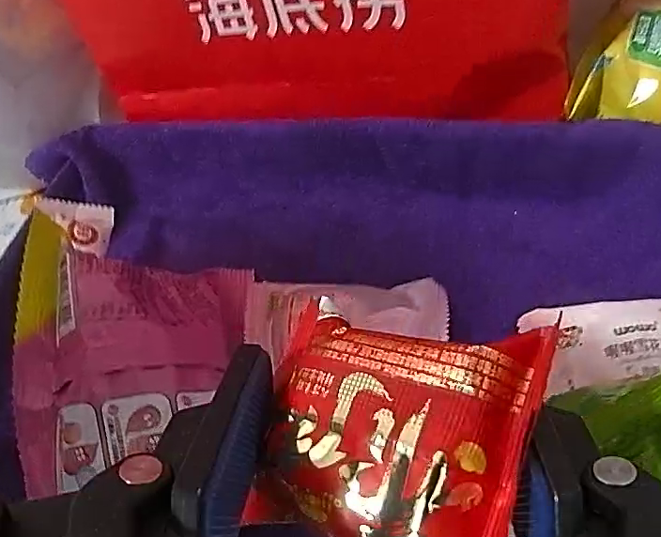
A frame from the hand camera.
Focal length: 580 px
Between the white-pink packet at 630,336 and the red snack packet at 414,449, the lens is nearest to the red snack packet.
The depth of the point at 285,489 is 0.102 metres.
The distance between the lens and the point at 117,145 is 0.282 metres.
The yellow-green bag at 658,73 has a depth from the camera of 0.208 metres.
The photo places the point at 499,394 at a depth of 0.089 metres.
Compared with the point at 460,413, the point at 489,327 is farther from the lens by 0.116 metres.
